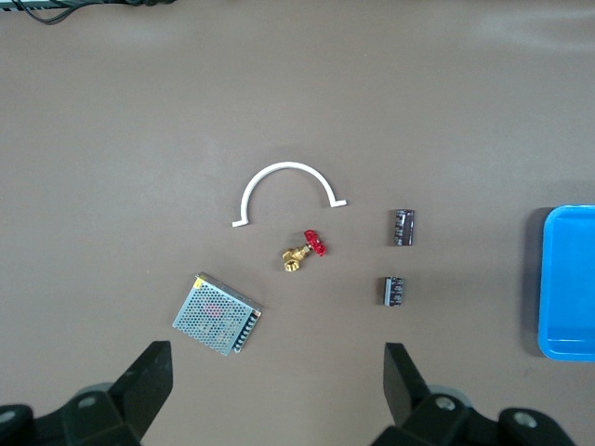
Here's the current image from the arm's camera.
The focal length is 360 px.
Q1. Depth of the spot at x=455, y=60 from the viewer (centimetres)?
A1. ~61.4 cm

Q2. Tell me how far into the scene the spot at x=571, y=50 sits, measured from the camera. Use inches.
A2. ~23.9 in

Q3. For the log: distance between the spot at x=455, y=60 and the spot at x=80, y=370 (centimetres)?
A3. ~87.9 cm

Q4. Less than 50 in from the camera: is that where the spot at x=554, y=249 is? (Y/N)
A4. Y

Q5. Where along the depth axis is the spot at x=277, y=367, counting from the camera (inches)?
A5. ~25.9 in

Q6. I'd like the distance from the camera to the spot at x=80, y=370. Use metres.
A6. ~0.671 m

